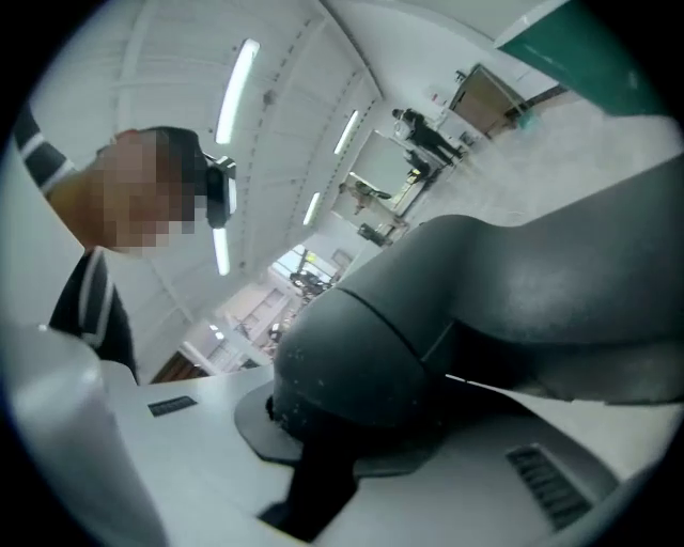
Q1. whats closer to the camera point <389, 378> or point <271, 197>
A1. point <389, 378>

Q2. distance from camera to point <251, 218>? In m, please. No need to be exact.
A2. 2.8

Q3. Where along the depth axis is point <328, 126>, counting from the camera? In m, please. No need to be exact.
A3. 3.0

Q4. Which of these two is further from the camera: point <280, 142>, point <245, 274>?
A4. point <245, 274>

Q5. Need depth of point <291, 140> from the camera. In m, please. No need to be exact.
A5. 2.5

